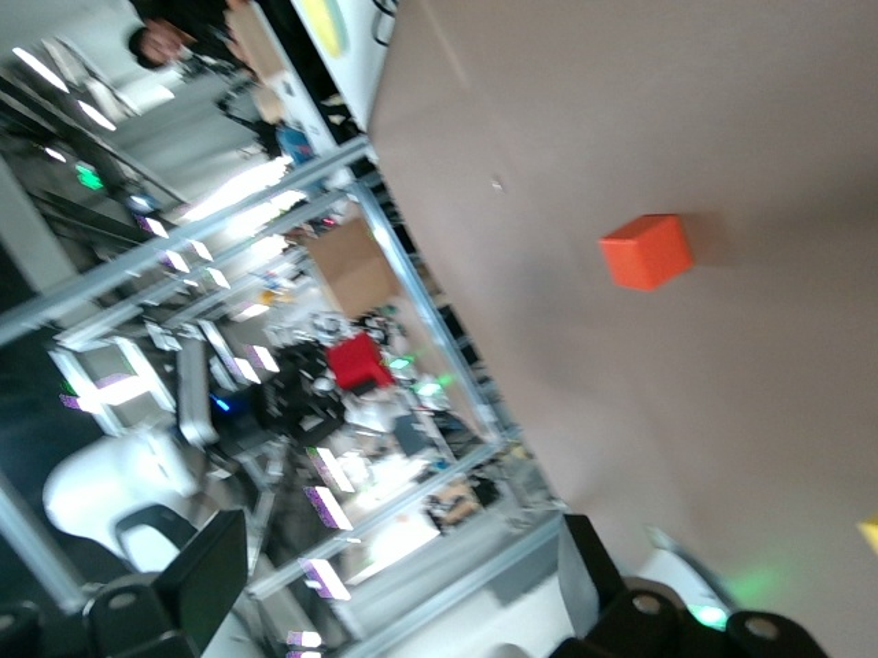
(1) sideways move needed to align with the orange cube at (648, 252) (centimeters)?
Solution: Right 18.4 cm.
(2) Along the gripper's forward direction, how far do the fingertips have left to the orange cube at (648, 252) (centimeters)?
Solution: About 28.6 cm.
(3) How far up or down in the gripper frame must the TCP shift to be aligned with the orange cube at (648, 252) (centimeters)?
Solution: Up 9.2 cm.
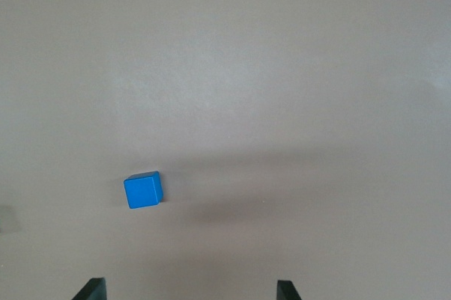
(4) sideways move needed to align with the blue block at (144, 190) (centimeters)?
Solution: Left 9.9 cm.
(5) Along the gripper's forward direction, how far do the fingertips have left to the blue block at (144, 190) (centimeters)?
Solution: About 31.6 cm.
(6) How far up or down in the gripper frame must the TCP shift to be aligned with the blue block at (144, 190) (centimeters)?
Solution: Up 0.8 cm.
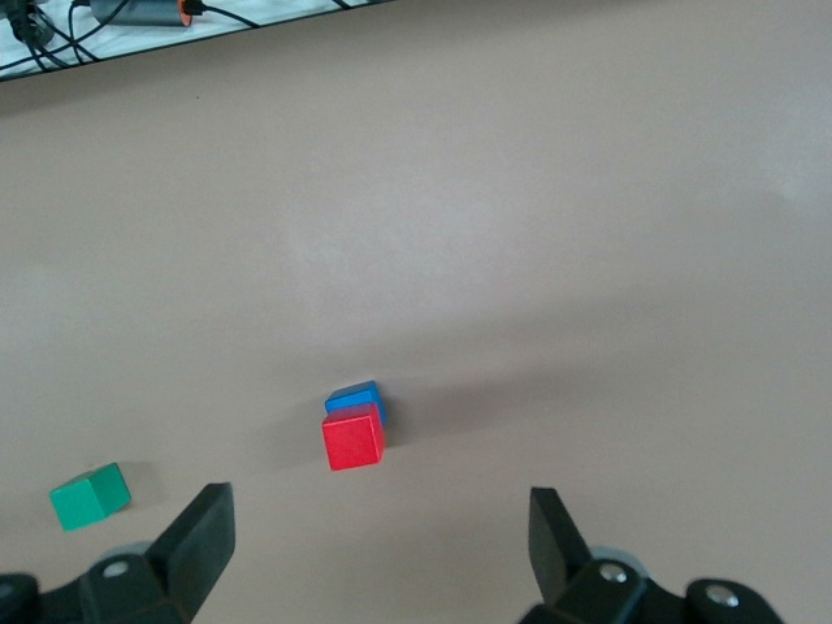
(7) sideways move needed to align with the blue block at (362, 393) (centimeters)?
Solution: Left 4.6 cm.
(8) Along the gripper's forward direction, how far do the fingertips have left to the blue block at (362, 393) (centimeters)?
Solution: About 35.8 cm.
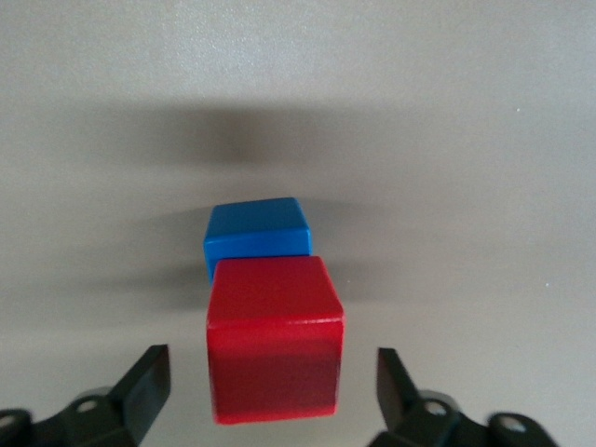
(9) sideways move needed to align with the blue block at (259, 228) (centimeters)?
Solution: Left 0.9 cm.
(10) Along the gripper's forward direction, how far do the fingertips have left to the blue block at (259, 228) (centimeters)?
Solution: About 1.5 cm.
